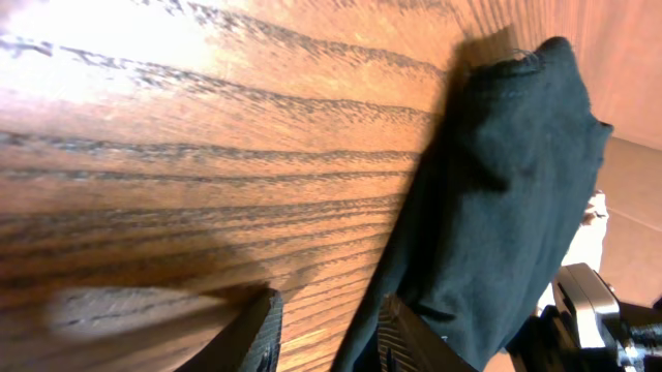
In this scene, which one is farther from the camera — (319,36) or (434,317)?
(434,317)

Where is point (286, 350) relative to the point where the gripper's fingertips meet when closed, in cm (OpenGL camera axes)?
(-1.5, -2.4, -2.3)

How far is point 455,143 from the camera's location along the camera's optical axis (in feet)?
0.392

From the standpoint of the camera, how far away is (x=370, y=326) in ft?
0.489

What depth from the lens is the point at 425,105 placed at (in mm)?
114

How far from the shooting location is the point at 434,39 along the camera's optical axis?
10.0 cm

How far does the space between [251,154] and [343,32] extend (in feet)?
0.108

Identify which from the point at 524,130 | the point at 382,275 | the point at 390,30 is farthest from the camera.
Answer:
the point at 382,275

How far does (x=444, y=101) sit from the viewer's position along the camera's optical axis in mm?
122

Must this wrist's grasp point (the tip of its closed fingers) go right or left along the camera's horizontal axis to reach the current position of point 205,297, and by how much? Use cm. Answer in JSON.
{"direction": "left", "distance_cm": 2.8}

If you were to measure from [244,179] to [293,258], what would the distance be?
0.035 meters

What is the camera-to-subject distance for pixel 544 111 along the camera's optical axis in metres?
0.123

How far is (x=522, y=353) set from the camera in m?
0.282

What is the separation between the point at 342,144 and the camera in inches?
3.53

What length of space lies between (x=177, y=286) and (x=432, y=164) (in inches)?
3.96

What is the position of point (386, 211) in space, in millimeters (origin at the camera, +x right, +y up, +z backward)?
(21, -9, -128)

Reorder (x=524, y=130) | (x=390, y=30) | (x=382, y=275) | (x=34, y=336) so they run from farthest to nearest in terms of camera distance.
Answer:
(x=382, y=275)
(x=524, y=130)
(x=390, y=30)
(x=34, y=336)

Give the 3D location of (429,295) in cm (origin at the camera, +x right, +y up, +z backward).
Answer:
(3.6, -4.0, -12.4)

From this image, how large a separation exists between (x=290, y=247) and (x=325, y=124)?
0.116ft

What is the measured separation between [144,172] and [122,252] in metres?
0.015

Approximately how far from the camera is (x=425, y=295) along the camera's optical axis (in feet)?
0.409

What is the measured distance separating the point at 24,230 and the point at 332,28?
6.2 centimetres

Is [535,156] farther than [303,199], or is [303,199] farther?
[535,156]

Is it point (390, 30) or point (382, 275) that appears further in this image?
point (382, 275)

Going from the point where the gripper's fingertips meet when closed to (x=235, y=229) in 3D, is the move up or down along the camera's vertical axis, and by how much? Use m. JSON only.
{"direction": "up", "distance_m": 0.024}

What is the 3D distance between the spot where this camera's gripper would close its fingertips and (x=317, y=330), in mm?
41

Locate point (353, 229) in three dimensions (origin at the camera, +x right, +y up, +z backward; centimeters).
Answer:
(0.7, -1.5, -11.5)
